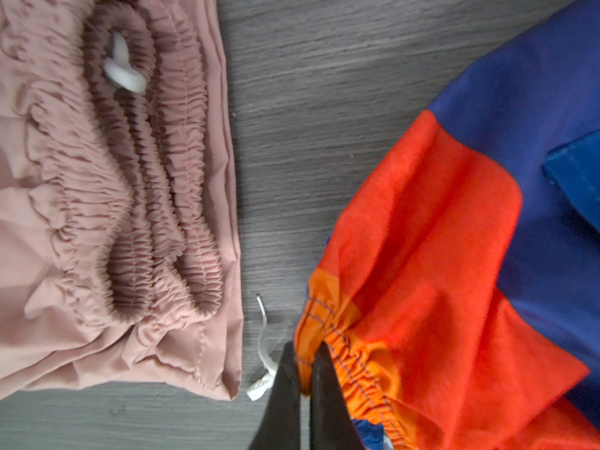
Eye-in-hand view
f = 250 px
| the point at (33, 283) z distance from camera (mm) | 133 |
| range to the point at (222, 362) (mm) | 144 |
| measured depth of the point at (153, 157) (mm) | 119 |
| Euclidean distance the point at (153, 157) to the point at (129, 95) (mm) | 25 |
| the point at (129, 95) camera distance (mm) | 107 |
